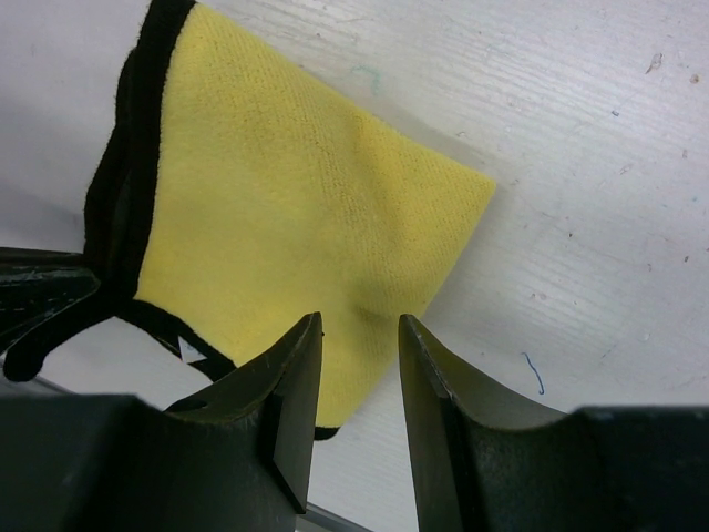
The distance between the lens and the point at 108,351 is 25.1cm.
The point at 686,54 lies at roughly 15.4cm from the camera.
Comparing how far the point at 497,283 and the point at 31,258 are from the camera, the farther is the point at 497,283.
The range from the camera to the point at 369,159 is 16.5cm.
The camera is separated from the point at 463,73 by 17.0cm.
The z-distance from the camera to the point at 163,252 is 19.1cm.
